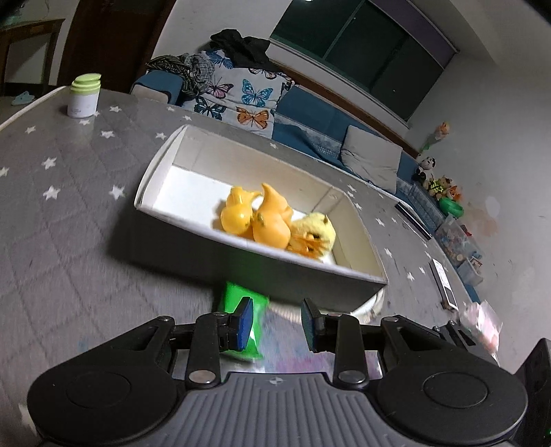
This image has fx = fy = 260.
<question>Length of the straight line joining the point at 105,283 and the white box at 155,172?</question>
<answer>4.5 in</answer>
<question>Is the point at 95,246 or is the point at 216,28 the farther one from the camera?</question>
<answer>the point at 216,28</answer>
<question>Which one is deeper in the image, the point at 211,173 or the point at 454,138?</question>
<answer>the point at 454,138</answer>
